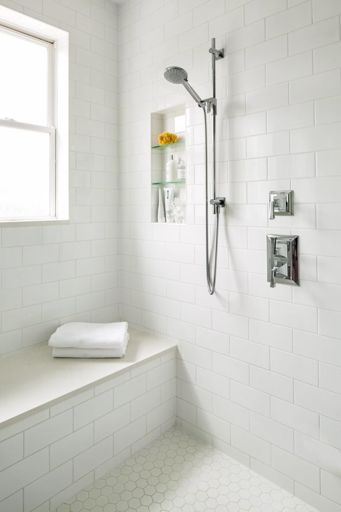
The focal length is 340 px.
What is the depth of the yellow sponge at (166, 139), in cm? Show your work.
Edge pixels: (158, 139), (177, 136)
True size ≈ 12.7 cm
Size in pixels = √((177 − 158)² + (139 − 136)²) = 19 px
Distance from the camera = focal length × true size / size in pixels = 340 × 12.7 / 19 = 227.3 cm
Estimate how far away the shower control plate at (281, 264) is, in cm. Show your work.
Edge pixels: (272, 234), (273, 287)
True size ≈ 25.0 cm
Size in pixels = √((273 − 272)² + (287 − 234)²) = 53 px
Distance from the camera = focal length × true size / size in pixels = 340 × 25.0 / 53 = 160.4 cm
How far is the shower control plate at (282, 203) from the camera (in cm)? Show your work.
Edge pixels: (281, 190), (281, 215)
True size ≈ 11.5 cm
Size in pixels = 215 − 190 = 25 px
Distance from the camera = focal length × true size / size in pixels = 340 × 11.5 / 25 = 156.4 cm
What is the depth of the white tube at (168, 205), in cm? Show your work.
Edge pixels: (168, 187), (170, 223)
True size ≈ 23.6 cm
Size in pixels = √((170 − 168)² + (223 − 187)²) = 36 px
Distance from the camera = focal length × true size / size in pixels = 340 × 23.6 / 36 = 222.9 cm
